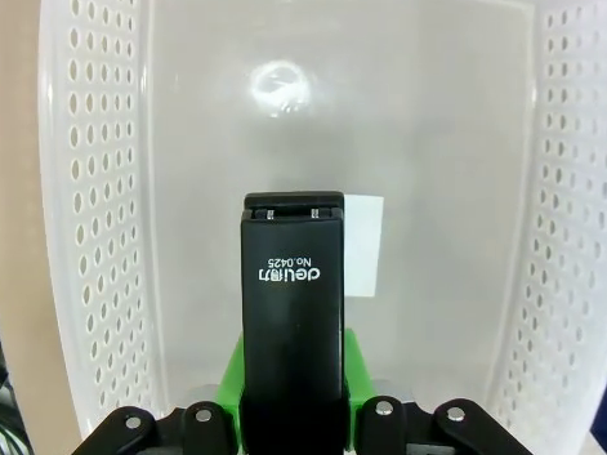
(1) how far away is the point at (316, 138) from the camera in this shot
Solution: Approximately 209 mm.
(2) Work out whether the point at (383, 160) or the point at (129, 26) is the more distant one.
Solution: The point at (383, 160) is more distant.
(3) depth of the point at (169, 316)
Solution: Close to 232 mm.
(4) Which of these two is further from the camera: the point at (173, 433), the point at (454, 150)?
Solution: The more distant is the point at (454, 150).
